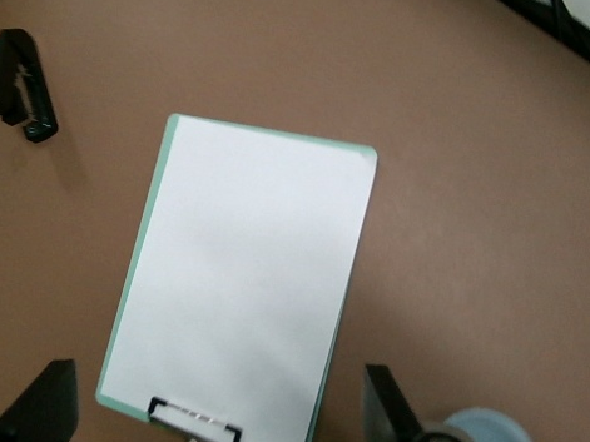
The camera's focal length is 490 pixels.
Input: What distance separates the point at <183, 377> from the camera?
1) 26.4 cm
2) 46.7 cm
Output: 2
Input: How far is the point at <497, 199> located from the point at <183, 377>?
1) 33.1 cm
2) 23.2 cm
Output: 1
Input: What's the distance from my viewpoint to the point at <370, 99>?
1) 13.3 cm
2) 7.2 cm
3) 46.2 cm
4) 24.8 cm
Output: 3
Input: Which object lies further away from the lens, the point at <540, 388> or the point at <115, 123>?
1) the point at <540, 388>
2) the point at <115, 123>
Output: 2
